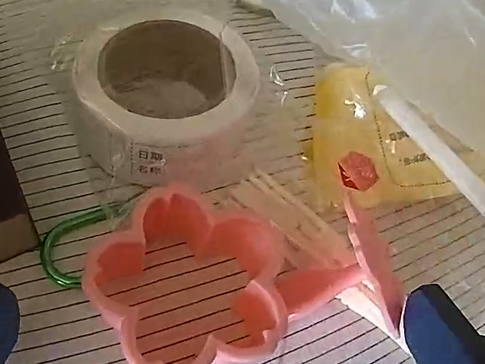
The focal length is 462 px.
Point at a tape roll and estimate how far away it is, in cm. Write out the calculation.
Location: (165, 96)
Endpoints: (75, 93), (255, 101)
Size in the image = √((255 - 75)² + (101 - 93)²) = 180 px
Physical size ≈ 5.7 cm
Depth = focal length × physical size / size in the image = 462 × 5.7 / 180 = 14.6 cm
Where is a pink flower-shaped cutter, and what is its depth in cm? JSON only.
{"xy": [189, 285], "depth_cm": 13.6}
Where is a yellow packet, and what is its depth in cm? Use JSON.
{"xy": [370, 135], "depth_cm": 16.9}
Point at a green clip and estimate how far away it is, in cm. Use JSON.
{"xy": [65, 249], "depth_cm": 13.7}
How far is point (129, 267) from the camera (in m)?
0.130
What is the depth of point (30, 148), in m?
0.154
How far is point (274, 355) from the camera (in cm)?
12.9
